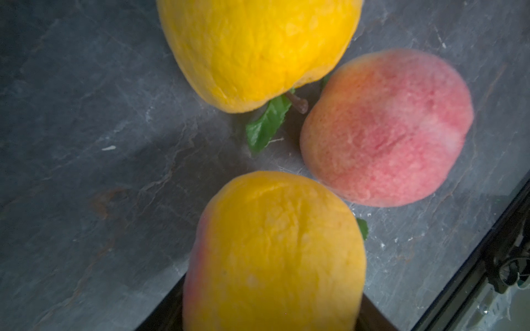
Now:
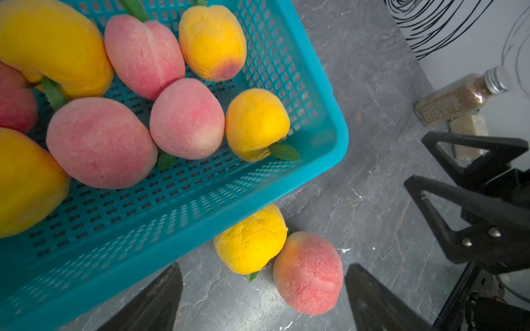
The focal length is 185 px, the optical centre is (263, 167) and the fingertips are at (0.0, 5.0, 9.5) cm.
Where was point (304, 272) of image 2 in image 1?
[401, 104]
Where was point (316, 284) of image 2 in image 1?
[428, 133]
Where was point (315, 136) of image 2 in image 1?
out of view
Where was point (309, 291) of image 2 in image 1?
[410, 147]
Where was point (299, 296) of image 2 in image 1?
[383, 159]
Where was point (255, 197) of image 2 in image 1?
out of view
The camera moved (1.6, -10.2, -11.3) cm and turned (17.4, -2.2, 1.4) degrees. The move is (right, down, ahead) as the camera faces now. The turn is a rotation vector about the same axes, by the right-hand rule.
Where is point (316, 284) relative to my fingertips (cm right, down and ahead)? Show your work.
Same point in image 1: (428, 133)
Lens distortion: small
Without the rotation = (428, 133) rotated by (-17.4, 2.2, -1.4) degrees = (439, 185)
Shift in x = 439 − 316 = 123 px
Pixels from centre = 439 − 263 = 176 px
Depth = (focal length × move right − pixels from centre × move ahead) ÷ shift = (185 × 1.6 − 176 × (-11.3)) ÷ 123 = (296 − (-1988.8)) ÷ 123 = 2284.8 ÷ 123 = 18.6 cm
Right of the camera ≈ 5.3 cm
Down from the camera ≈ 11.1 cm
From the fingertips = (right, down, depth) − fingertips = (5.3, 11.1, 18.6) − (0.0, 5.0, 9.5) = (5.3, 6.1, 9.1) cm
Between the fingers? no
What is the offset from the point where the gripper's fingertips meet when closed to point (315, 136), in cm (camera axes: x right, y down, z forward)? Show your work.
Same point in image 1: out of view, so can't triangulate
Depth by eye ≈ 20.4 cm
Right of the camera ≈ 5.8 cm
Down from the camera ≈ -3.2 cm
From the fingertips = (right, down, depth) − fingertips = (5.8, -3.2, 20.4) − (0.0, 5.0, 9.5) = (5.8, -8.2, 10.9) cm
Between the fingers? no
